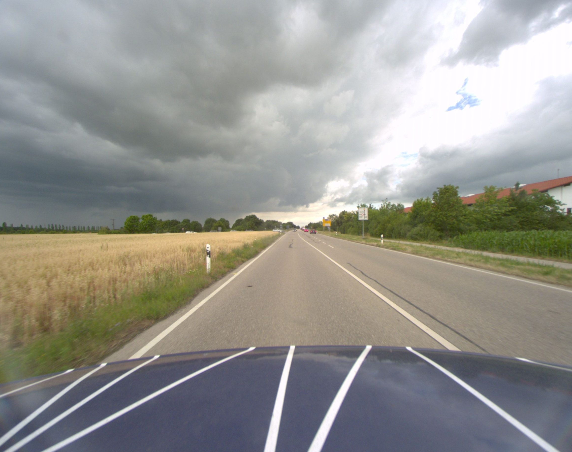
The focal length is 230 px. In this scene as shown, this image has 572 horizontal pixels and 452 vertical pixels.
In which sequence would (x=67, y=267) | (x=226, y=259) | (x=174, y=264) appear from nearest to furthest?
1. (x=67, y=267)
2. (x=174, y=264)
3. (x=226, y=259)

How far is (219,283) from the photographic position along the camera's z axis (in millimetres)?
7292

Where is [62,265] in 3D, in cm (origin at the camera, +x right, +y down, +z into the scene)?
(-583, 103, 607)

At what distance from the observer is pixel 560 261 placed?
10.4 m

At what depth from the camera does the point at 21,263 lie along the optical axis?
5871 mm

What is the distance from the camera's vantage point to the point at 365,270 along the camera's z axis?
838 centimetres

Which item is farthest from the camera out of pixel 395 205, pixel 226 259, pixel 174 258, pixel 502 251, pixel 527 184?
pixel 527 184

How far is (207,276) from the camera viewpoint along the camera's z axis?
726cm

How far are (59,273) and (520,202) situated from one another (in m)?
38.1

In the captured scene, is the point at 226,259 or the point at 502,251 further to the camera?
the point at 502,251

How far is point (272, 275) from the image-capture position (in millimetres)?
8188

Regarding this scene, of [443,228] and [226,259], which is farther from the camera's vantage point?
[443,228]

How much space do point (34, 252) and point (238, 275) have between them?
748 centimetres

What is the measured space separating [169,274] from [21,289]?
11.7ft

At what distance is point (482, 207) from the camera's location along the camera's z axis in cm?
2687

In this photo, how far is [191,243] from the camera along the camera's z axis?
1288cm

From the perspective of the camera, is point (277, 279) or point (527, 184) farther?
point (527, 184)

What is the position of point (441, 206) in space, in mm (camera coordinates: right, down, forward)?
(17856, -2251, 25331)

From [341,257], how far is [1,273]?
11.7 meters

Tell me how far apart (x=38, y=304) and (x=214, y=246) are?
982 cm

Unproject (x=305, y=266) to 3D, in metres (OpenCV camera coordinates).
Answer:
(0.86, 1.76, 9.63)

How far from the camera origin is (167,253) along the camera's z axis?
976 cm

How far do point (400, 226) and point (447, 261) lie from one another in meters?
25.0
